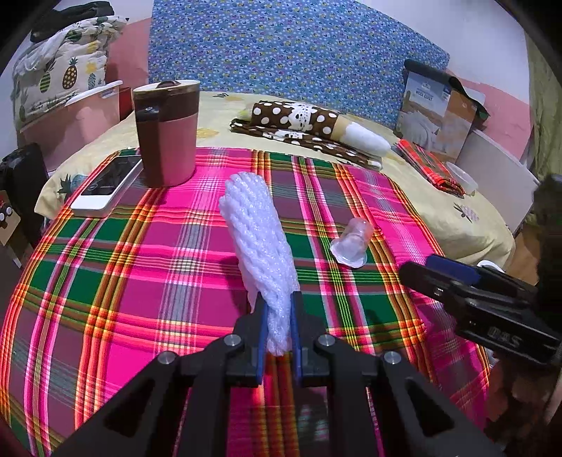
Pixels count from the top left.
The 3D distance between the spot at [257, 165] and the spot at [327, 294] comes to 8.8 inches.
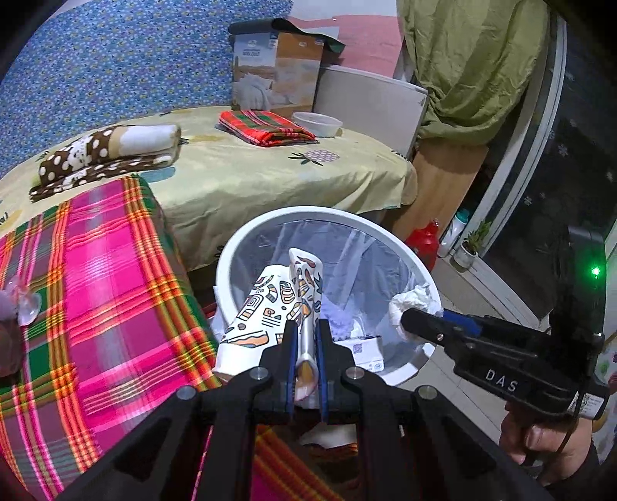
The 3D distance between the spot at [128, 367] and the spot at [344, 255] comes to 11.8 inches.
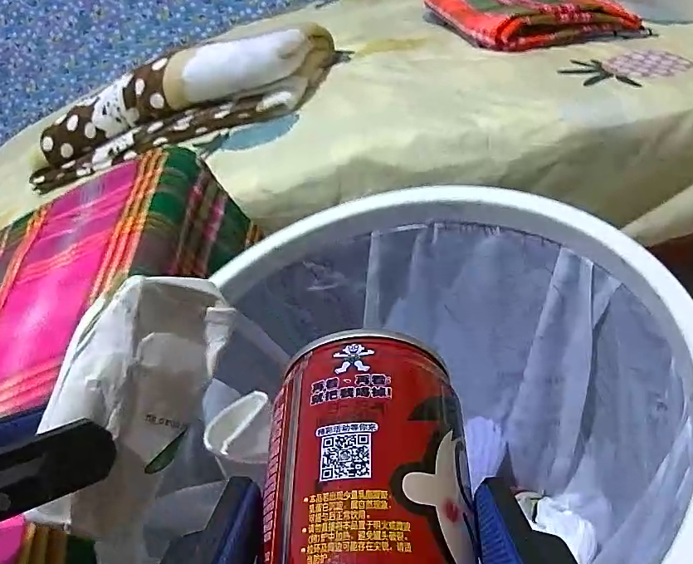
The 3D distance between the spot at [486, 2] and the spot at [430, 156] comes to 17.2 inches.
